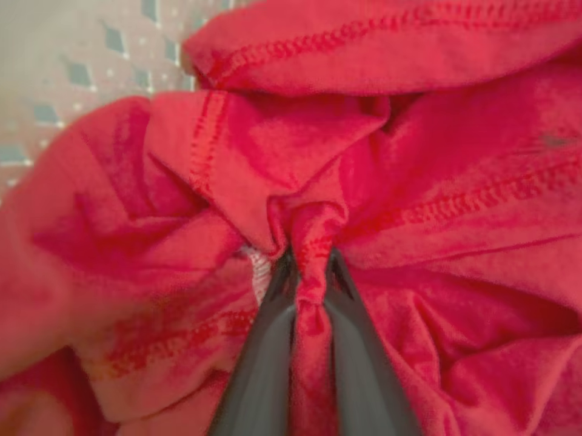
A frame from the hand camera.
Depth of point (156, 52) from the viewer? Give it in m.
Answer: Approximately 0.11 m.
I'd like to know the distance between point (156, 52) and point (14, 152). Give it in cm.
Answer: Roughly 5 cm in a straight line.
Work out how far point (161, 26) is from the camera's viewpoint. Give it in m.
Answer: It's 0.10 m away.
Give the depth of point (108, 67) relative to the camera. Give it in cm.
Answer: 10 cm.
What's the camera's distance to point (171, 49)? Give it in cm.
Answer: 11 cm or so.
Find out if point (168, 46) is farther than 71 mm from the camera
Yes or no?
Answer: Yes.
